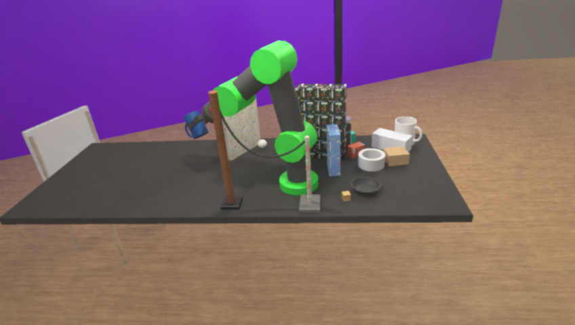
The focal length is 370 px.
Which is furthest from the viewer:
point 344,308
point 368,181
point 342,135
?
point 344,308

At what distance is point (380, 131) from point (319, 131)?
0.291m

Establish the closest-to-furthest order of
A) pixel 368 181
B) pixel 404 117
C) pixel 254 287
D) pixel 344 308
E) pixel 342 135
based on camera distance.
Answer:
pixel 368 181
pixel 342 135
pixel 404 117
pixel 344 308
pixel 254 287

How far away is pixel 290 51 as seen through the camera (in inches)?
46.26

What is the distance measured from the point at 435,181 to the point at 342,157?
369 millimetres

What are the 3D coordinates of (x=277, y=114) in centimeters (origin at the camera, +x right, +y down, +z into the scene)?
(-3.3, -16.1, 122.6)

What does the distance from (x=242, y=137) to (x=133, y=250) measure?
128.6 cm

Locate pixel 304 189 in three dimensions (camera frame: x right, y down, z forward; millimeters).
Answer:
(59, 97, 1304)

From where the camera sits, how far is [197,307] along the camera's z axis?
1.932 m

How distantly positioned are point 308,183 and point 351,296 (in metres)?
0.993

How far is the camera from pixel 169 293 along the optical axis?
2.029 m

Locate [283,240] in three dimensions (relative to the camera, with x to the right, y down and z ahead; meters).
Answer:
(-0.024, 0.499, 2.348)

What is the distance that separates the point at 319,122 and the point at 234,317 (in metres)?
1.094

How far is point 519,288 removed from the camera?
74.77 inches

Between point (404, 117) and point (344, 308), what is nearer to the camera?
point (404, 117)

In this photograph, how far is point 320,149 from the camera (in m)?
1.529

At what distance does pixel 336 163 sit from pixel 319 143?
16.0 cm

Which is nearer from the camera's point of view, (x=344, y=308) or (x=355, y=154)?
(x=355, y=154)

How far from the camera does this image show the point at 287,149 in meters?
1.247

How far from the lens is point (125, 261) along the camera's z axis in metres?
2.244

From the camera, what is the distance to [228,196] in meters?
1.260

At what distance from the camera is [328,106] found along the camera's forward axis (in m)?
1.428
